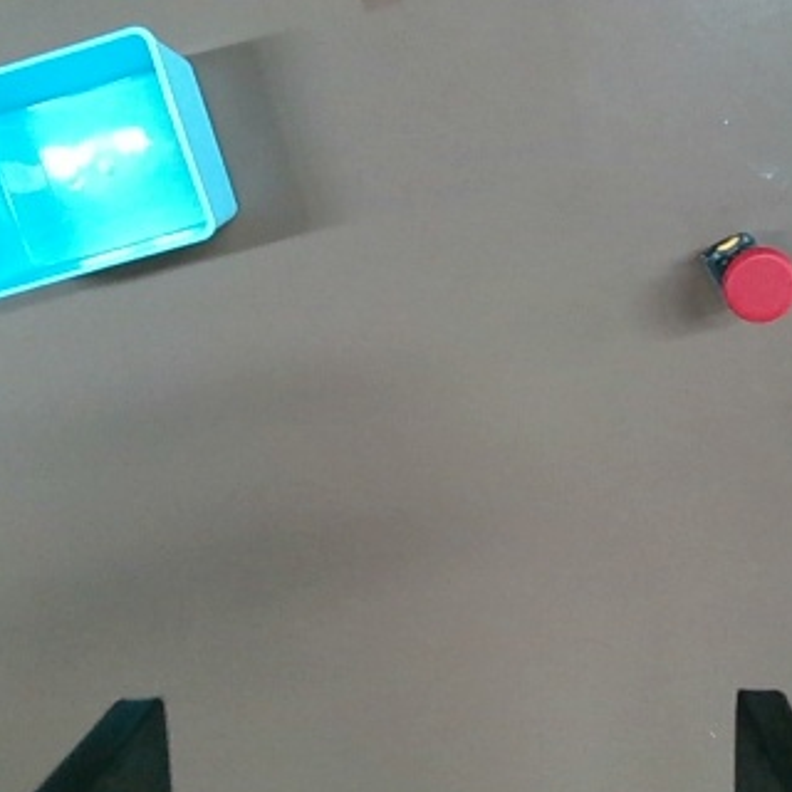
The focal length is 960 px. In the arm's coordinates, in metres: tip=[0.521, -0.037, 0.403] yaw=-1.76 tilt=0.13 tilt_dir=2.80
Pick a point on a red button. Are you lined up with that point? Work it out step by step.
Red button: pixel (761, 275)
Spot straight below the gripper: (513, 307)
Gap right in the image ≈ 0.127 m
Gap up in the image ≈ 0.025 m
Image right, in the arm's axes = (cos(yaw), sin(yaw)) = (cos(-1.76), sin(-1.76)) = (-0.188, -0.982)
Image up, in the arm's axes = (-sin(yaw), cos(yaw)) = (0.982, -0.188)
Move = gap right × image right + gap up × image up = 0.127 × (-0.188, -0.982) + 0.025 × (0.982, -0.188) = (0.001, -0.129) m
New position = tip + move = (0.521, -0.037) + (0.001, -0.129) = (0.522, -0.166) m
Length of the move = √(0.001² + (-0.129)²) = 0.129 m
Lined up (within 0.02 m)? 0.129 ≥ 0.02, so no
